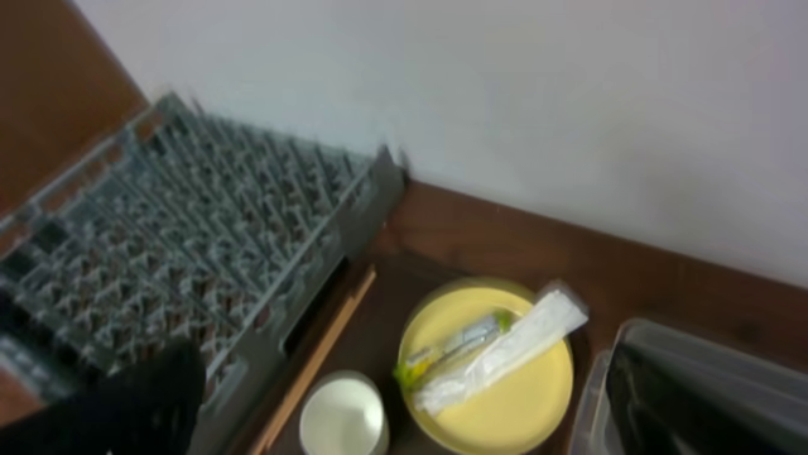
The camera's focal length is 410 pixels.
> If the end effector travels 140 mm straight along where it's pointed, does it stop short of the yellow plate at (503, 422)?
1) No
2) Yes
2
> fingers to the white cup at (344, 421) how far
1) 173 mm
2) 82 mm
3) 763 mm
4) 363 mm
4
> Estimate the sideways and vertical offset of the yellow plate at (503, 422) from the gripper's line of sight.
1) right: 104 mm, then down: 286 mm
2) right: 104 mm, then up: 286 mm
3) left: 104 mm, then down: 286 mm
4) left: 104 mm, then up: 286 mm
1
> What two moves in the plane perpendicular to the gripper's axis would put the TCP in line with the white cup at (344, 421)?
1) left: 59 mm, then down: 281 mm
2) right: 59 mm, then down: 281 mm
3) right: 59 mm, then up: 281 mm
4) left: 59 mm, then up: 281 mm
1
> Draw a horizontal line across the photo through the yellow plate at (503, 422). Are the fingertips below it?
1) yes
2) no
2
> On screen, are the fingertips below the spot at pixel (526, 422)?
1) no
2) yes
1
